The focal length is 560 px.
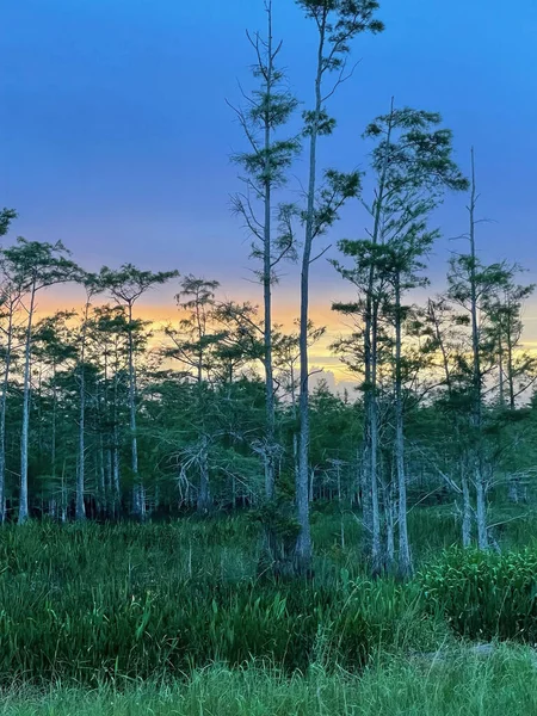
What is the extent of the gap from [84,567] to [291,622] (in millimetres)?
7553

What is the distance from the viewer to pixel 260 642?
485 cm

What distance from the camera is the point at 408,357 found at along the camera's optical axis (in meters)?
15.7

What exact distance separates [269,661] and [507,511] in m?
18.8

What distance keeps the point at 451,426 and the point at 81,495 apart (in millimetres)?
16898

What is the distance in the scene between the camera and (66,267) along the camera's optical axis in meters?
24.8

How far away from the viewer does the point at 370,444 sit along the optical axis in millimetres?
16141

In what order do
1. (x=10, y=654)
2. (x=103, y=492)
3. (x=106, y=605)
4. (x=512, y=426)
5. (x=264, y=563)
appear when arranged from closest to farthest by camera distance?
(x=10, y=654)
(x=106, y=605)
(x=264, y=563)
(x=512, y=426)
(x=103, y=492)

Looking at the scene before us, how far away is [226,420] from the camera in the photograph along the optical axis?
13.5 metres

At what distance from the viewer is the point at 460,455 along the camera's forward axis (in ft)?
55.8

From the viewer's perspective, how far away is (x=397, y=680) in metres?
3.47

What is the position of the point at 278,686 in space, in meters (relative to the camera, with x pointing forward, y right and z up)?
(3.55, 0.06, -2.10)

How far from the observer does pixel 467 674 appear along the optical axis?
362 centimetres

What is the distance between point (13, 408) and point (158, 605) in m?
33.1

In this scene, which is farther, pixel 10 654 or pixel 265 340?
pixel 265 340

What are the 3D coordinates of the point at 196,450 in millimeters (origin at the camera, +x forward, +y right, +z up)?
(12461, -1613, -2067)

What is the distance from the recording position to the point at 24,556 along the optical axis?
11.3 metres

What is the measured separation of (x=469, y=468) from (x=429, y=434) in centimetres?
207

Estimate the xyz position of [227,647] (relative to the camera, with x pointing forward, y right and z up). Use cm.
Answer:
(476, -35, -247)

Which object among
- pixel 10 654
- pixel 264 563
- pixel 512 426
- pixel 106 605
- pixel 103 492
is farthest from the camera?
pixel 103 492

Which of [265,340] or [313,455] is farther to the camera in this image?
[313,455]

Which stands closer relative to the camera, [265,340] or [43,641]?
[43,641]

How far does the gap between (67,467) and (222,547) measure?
24514mm
